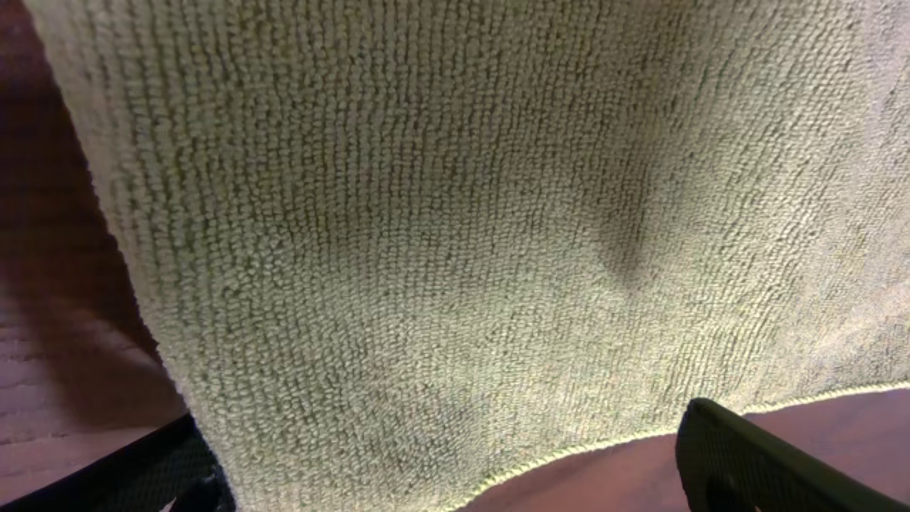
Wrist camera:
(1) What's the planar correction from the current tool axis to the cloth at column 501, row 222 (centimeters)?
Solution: 0.9 cm to the right, 3.8 cm up
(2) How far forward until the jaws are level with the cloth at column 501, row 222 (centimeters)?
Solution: 1.4 cm
